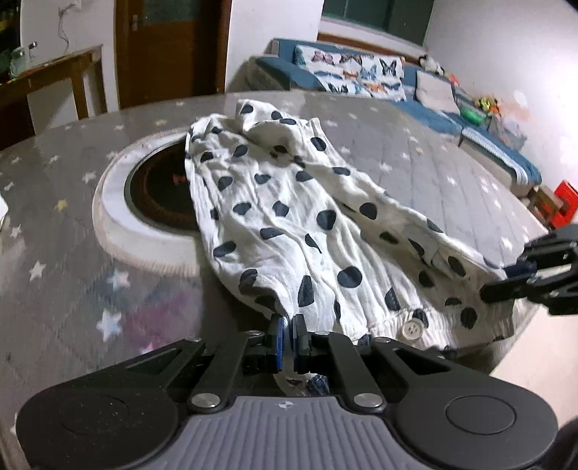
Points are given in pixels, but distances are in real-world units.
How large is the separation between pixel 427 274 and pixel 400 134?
43.4cm

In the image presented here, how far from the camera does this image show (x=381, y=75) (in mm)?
2166

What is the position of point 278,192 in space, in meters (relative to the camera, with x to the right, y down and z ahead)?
(-0.011, -0.042, 0.278)

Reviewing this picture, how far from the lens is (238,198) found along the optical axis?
0.898ft

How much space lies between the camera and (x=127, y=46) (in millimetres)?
1436

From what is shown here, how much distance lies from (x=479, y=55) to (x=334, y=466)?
3.860 metres

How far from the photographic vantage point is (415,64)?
2.740m

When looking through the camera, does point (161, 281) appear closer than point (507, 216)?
Yes

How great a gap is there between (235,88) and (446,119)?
196.0 centimetres

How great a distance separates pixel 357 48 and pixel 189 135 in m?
2.947

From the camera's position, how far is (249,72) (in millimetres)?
1910

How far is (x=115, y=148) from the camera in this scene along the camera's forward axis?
360 mm

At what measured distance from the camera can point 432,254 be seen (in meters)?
0.224

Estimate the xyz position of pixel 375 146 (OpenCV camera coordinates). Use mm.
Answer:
(156, -162, 471)

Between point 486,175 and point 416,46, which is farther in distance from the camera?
point 416,46

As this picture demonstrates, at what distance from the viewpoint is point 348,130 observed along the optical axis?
0.503 metres

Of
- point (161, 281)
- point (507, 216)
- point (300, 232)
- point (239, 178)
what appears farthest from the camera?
point (507, 216)

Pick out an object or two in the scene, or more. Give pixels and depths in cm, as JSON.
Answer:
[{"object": "spotted garment", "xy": [285, 222], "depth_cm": 25.2}, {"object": "tabletop", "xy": [64, 274], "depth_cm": 19.4}, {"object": "round hob", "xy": [154, 188], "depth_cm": 30.2}, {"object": "door", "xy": [173, 42], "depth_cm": 171.6}]
